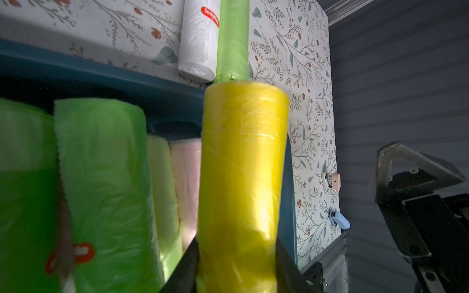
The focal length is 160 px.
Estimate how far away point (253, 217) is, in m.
0.065
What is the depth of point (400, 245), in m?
0.150
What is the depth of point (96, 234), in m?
0.081
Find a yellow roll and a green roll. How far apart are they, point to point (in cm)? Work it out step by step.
Yellow roll: pixel (245, 121), depth ≈ 6.6 cm
Green roll: pixel (100, 126), depth ≈ 8.6 cm
Gap across the image ≈ 7.4 cm
Depth gap = 8.6 - 6.6 = 2.0 cm
Total distance = sqrt(gap across the image^2 + depth gap^2) = sqrt(7.4^2 + 2.0^2) = 7.7 cm
